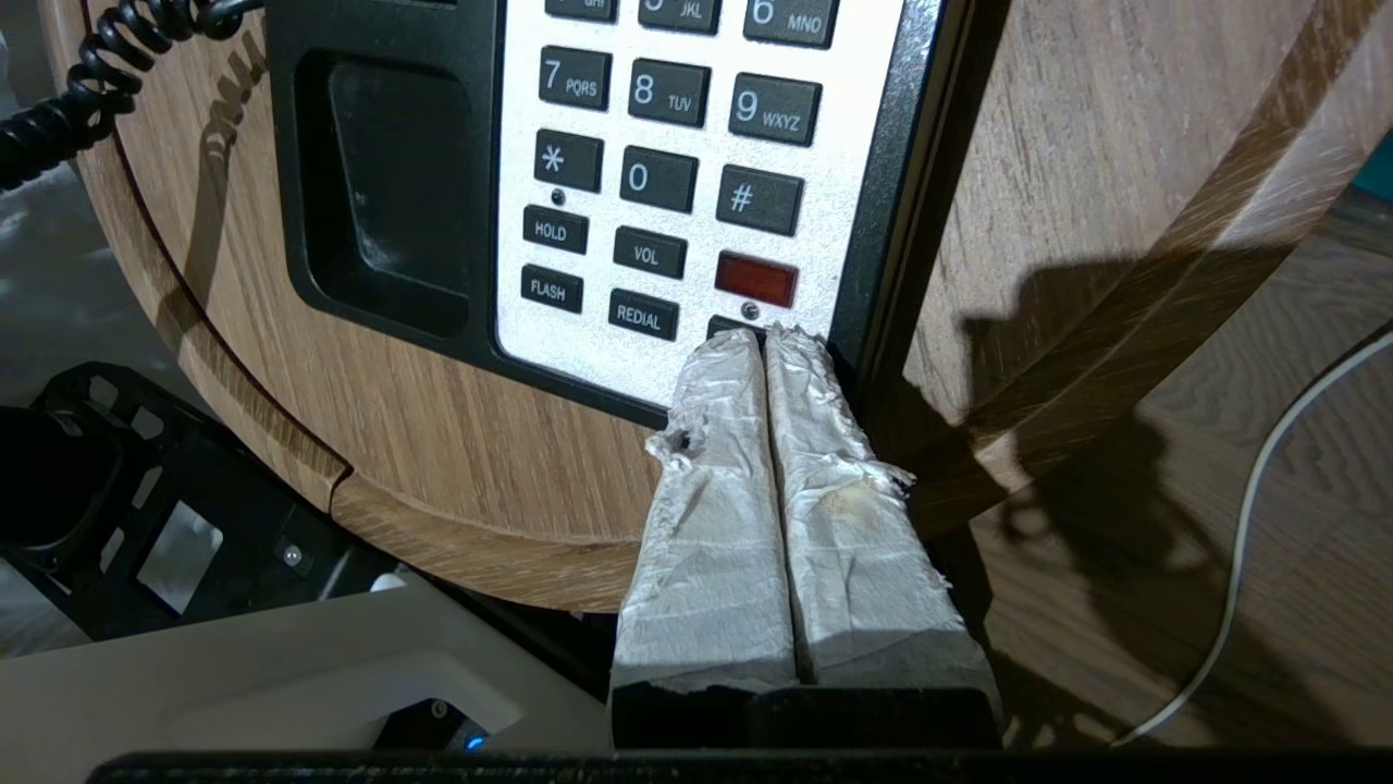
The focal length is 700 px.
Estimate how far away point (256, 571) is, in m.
0.426
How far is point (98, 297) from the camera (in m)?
0.504
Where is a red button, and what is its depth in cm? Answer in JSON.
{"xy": [756, 279], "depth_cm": 12.9}
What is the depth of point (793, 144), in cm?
11.9
